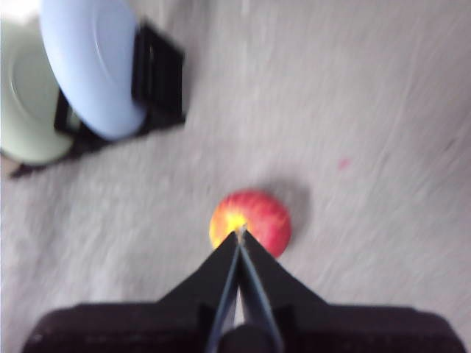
Q: For someone behind the camera facing the same way, is the blue plate seen at (92, 66) on their left-hand side?
A: yes
Q: Is the horizontal gap from the blue plate seen at (92, 66) to the right edge bigger than half the image width?
A: yes
